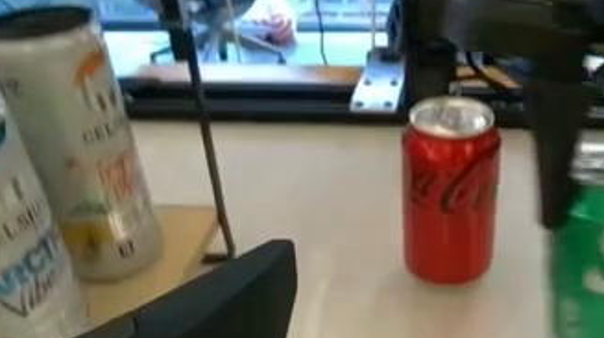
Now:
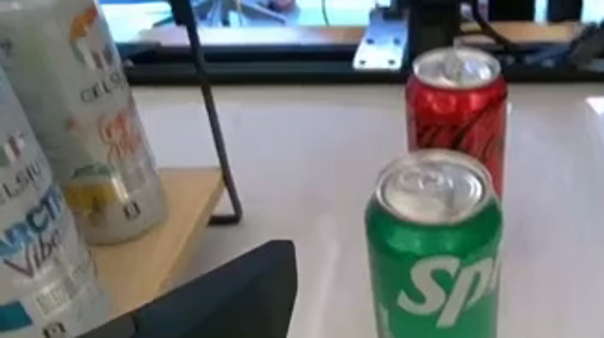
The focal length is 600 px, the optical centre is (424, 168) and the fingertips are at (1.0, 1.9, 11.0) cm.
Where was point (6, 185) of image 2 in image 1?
[7, 226]
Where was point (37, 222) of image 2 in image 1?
[34, 263]
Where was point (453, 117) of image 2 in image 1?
[447, 165]
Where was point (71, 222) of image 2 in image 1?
[67, 262]
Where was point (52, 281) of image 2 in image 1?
[45, 321]
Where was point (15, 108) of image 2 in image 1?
[19, 149]
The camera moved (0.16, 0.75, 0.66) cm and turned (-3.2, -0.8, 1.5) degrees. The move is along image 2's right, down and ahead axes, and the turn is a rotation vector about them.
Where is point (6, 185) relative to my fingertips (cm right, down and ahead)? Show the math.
Same point in image 1: (7, 226)
Lens distortion: small
Without the rotation = (7, 226) rotated by (3.2, 0.8, -1.5) degrees = (22, 203)
Shift in y = 203 - 185 = 18 px
Pixels from centre = 203 - 168 = 35 px
Depth = (focal length * move down - pixels from centre * move ahead) / shift = (600 * 0.75 - 35 * 0.66) / 18 = (450 - 23.1) / 18 = 426.9 / 18 = 23.7 cm
Right of the camera: about -16.7 cm
Down from the camera: about 0.7 cm
Offset = (right, down, depth) - fingertips = (-16.7, 0.7, 23.7) - (1.0, 1.9, 11.0) = (-17.7, -1.2, 12.7) cm
Between the fingers? no
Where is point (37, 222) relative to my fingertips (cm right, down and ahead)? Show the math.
Same point in image 1: (34, 263)
Lens distortion: small
Without the rotation = (34, 263) rotated by (3.2, 0.8, -1.5) degrees = (51, 238)
Shift in y = 238 - 222 = 16 px
Pixels from centre = 238 - 168 = 70 px
Depth = (focal length * move down - pixels from centre * move ahead) / shift = (600 * 0.75 - 70 * 0.66) / 16 = (450 - 46.2) / 16 = 403.8 / 16 = 25.2 cm
Right of the camera = (x - centre x) * depth / focal length = (37 - 424) * 25.2 / 600 = -16.3 cm
Down from the camera = (y - centre y) * depth / focal length = (222 - 168) * 25.2 / 600 = 2.3 cm
Offset = (right, down, depth) - fingertips = (-16.3, 2.3, 25.2) - (1.0, 1.9, 11.0) = (-17.3, 0.4, 14.2) cm
Between the fingers? no
